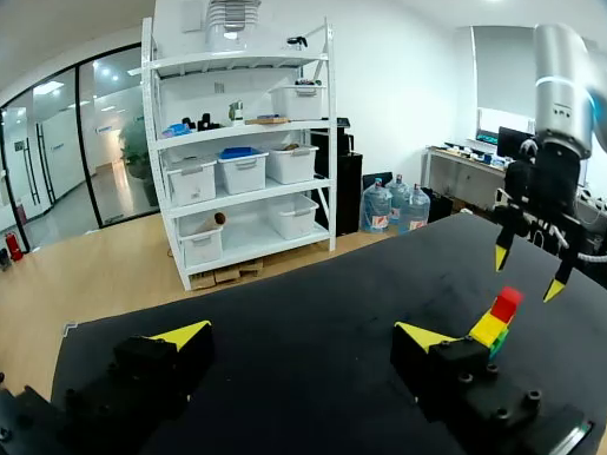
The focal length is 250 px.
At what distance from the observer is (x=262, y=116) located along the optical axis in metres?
1.57

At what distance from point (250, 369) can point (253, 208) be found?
1716 mm

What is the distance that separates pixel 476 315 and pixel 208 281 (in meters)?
1.52

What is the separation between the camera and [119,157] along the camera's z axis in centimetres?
217.0

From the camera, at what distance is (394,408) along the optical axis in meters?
0.22

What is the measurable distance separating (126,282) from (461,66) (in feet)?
14.21

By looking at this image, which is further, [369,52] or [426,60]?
[426,60]

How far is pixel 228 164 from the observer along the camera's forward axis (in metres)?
1.33

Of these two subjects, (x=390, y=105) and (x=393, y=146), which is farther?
(x=393, y=146)

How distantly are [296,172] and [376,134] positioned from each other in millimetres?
1125

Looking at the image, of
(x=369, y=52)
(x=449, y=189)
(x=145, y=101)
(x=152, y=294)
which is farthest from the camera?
(x=449, y=189)

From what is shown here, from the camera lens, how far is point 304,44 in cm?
121.2

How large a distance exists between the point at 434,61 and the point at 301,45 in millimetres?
1941

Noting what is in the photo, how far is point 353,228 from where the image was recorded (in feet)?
7.02

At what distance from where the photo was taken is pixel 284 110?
139.4 cm

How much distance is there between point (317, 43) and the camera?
1.60 m

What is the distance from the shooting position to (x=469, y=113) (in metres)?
2.58

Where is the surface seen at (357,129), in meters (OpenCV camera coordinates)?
(0.497, -0.905, 2.118)

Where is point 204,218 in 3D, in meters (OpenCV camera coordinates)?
(-0.632, -0.059, 1.501)

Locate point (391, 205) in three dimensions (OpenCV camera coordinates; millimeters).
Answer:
(770, -193, 2066)

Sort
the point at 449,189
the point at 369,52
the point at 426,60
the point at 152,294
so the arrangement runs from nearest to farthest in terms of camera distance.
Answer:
the point at 152,294 → the point at 369,52 → the point at 426,60 → the point at 449,189

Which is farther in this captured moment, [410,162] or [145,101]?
[410,162]

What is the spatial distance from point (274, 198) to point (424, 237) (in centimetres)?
130.9
